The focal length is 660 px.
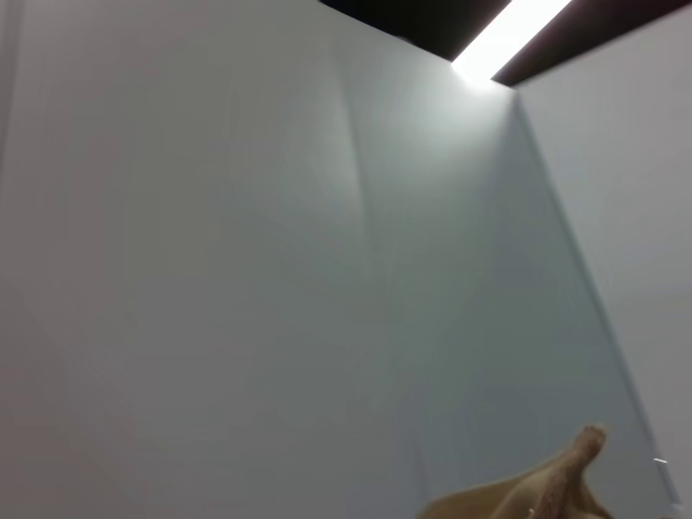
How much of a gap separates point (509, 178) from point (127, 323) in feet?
2.425

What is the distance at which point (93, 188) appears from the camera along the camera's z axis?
0.565 metres

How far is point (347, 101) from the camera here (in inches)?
35.36

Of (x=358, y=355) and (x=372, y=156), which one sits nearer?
(x=358, y=355)

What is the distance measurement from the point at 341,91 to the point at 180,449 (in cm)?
56.2

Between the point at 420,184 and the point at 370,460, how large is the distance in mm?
429

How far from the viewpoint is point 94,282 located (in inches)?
20.56

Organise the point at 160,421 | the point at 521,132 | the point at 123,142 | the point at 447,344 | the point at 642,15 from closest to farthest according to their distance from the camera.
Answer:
the point at 160,421
the point at 123,142
the point at 447,344
the point at 521,132
the point at 642,15

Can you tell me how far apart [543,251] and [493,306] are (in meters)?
0.203

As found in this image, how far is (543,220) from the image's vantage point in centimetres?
106.9

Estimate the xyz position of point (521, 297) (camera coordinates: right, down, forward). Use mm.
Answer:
(253, 49, 912)

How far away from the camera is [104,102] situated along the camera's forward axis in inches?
24.45

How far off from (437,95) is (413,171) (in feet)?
0.741

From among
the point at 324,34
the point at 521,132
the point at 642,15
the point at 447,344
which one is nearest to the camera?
the point at 447,344

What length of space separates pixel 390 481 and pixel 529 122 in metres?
0.764

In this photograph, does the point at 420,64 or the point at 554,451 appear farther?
the point at 420,64

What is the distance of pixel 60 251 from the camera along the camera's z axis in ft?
1.697

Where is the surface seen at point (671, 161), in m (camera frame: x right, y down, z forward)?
(0.462, -0.140, 0.923)

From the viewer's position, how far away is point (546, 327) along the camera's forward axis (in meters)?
0.906

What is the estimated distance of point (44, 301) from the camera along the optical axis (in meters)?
0.490

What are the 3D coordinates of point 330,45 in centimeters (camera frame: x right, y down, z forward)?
(-1.2, -30.7, 93.7)

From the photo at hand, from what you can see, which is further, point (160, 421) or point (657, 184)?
point (657, 184)

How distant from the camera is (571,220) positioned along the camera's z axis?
1048mm
